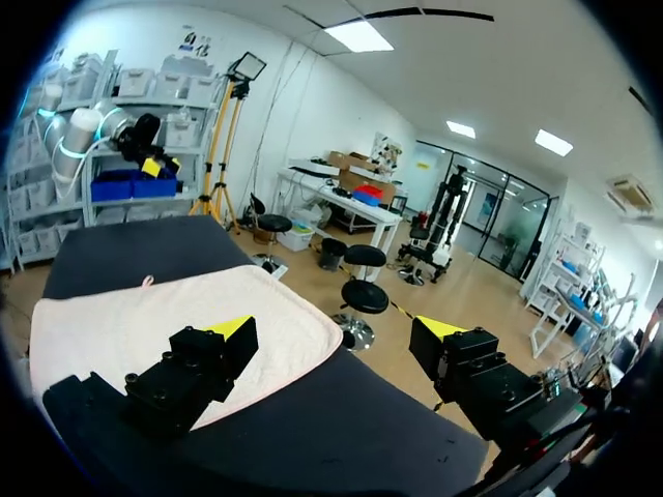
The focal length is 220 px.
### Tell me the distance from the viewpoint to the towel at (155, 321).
309 mm.

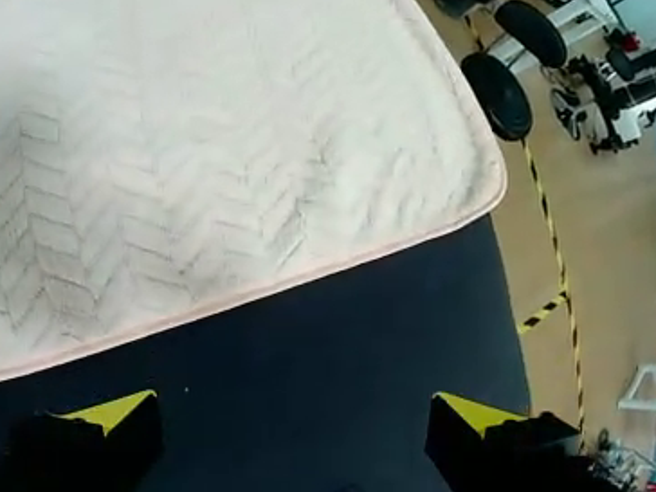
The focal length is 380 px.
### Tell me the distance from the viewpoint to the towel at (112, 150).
192 mm.

